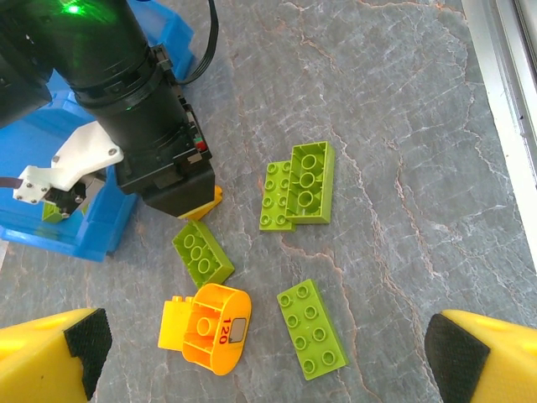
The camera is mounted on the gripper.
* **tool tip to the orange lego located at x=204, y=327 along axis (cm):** 11.7
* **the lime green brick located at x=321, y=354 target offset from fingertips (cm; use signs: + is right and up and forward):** (3.7, -12.3, 9.1)
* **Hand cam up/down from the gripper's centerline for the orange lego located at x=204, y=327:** down
